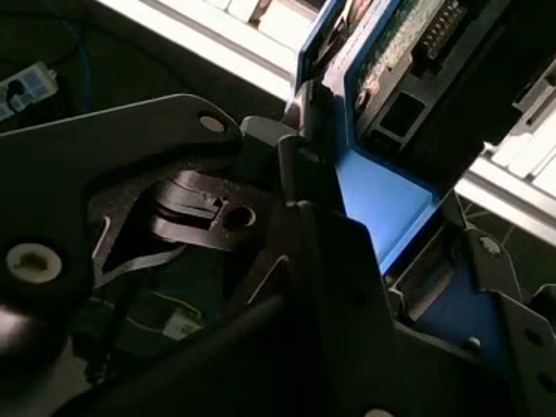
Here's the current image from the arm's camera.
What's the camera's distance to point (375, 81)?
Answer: 14 centimetres
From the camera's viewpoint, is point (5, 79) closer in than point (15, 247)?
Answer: nope
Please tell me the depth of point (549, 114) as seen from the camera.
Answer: 38 centimetres
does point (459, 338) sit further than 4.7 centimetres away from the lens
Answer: yep
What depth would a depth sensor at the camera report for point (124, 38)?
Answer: 126 centimetres
